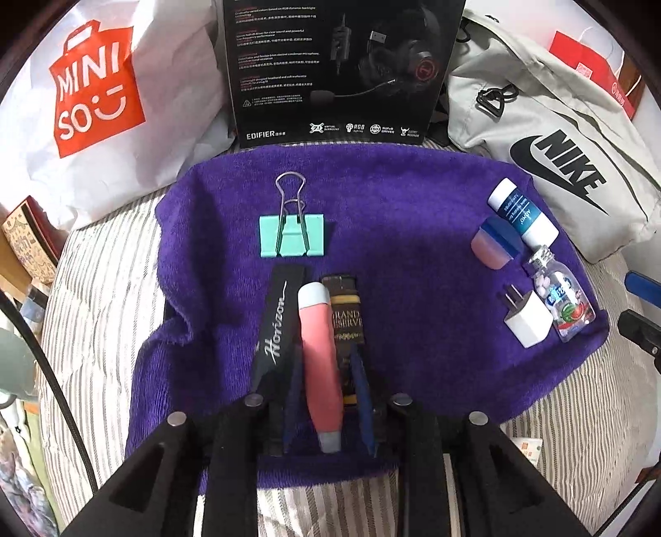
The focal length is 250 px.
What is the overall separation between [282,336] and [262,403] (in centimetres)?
5.7

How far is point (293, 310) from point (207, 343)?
5.3cm

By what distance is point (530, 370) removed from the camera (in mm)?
134

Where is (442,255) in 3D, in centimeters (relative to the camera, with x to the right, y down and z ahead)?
(8.6, -2.3, 17.4)

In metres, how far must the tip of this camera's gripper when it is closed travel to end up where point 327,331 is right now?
0.012

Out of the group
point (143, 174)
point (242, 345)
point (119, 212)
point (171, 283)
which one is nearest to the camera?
point (171, 283)

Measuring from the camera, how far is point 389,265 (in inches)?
6.57

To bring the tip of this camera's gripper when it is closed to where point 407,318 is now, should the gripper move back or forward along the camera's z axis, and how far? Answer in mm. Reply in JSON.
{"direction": "forward", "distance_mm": 20}

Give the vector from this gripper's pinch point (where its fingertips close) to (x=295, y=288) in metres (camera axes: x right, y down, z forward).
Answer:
(-0.017, -0.034, 0.013)

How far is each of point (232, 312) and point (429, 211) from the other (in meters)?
0.170

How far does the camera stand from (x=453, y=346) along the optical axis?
143mm

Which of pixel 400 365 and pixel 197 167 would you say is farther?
pixel 197 167

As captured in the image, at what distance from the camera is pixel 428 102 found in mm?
200

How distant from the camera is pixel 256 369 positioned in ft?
0.406

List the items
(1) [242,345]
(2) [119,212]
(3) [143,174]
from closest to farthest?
(1) [242,345] < (3) [143,174] < (2) [119,212]

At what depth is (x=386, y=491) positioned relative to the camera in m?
0.107

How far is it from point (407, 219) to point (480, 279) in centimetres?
7.5

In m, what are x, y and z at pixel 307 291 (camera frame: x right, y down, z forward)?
(-0.010, 0.002, 0.136)

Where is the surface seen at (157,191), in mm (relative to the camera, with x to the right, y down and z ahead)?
(-170, -96, 200)

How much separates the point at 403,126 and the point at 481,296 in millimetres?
198

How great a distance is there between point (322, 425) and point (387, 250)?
12.0 cm

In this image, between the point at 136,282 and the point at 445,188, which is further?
the point at 445,188

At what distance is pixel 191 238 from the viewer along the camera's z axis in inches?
5.37

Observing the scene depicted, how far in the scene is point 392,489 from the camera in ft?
0.352

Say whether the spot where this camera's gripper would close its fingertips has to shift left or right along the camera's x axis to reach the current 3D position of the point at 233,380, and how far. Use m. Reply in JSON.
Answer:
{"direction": "left", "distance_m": 0.051}

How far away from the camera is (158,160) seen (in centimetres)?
16.0

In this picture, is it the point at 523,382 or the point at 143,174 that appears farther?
the point at 143,174
